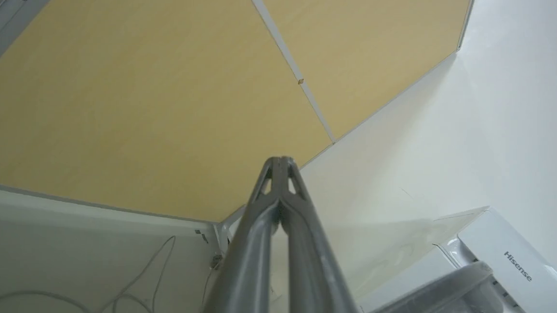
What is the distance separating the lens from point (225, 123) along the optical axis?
68.8cm

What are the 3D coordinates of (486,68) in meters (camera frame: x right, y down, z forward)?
(0.891, -0.377, 0.945)

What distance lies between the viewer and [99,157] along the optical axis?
58.0 cm

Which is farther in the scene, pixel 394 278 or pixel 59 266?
pixel 59 266

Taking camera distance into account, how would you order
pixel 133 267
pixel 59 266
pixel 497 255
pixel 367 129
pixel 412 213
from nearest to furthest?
1. pixel 497 255
2. pixel 59 266
3. pixel 133 267
4. pixel 412 213
5. pixel 367 129

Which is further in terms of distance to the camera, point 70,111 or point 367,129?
point 367,129

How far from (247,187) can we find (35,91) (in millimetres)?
756

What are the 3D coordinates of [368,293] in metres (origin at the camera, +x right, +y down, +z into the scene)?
(0.182, 0.276, 0.473)

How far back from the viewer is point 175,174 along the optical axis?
758 mm

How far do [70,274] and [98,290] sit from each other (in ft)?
0.27

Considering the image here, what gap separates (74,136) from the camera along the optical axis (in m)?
0.51

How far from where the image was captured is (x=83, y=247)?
0.68 meters

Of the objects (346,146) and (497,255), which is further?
(346,146)

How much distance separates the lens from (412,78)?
1.00m

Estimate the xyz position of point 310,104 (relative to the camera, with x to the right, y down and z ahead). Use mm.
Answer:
(109, -180, 807)

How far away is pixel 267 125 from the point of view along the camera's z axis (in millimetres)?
787

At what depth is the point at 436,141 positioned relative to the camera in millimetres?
953

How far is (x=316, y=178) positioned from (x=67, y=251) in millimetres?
915

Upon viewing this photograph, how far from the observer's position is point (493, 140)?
2.838 ft

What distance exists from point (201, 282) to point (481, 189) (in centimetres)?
113.1

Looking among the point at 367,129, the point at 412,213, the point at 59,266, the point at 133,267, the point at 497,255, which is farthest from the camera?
the point at 367,129

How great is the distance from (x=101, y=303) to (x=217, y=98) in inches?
24.27

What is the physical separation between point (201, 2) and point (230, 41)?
0.10 meters
